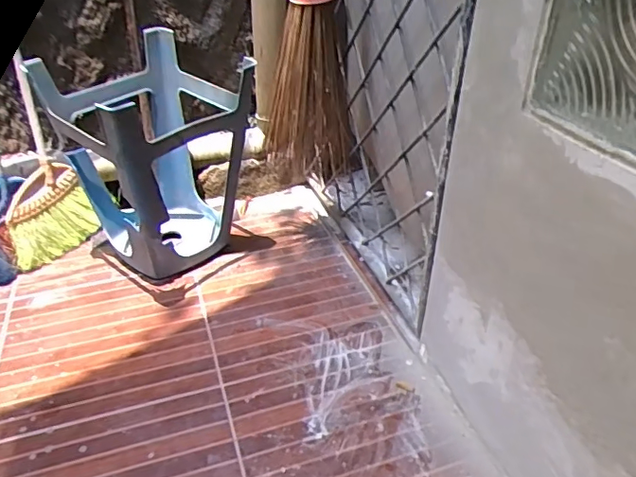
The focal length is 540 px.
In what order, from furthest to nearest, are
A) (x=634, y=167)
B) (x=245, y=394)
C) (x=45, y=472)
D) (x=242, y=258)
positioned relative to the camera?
(x=242, y=258) → (x=245, y=394) → (x=45, y=472) → (x=634, y=167)

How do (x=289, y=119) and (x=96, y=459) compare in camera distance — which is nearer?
(x=96, y=459)

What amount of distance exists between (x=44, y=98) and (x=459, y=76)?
76.4cm

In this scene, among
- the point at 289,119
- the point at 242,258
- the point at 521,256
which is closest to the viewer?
the point at 521,256

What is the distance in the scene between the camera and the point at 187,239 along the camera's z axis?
52.18 inches

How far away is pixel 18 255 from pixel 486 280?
92.7 centimetres

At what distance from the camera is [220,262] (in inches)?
49.57

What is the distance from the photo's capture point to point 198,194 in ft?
4.475

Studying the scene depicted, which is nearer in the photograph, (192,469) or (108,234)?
(192,469)

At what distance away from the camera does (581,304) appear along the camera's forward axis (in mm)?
602

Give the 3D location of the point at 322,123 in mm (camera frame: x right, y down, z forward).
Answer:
(9, -245, 1142)

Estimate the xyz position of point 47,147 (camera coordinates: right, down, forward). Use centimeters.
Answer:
(-60.5, -20.4, 120.0)

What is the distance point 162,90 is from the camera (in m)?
1.217

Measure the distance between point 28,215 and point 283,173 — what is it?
670mm

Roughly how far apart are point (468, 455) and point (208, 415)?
43.0 centimetres

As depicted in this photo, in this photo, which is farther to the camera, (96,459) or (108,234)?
(108,234)

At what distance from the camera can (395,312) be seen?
109.9cm

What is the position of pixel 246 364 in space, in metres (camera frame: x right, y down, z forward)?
(-0.134, 0.238, 1.009)

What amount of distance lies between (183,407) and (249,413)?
115 mm

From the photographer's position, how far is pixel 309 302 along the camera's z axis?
1150mm

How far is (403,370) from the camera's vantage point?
989 mm

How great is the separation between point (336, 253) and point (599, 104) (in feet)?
2.619

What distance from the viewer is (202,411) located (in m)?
0.920
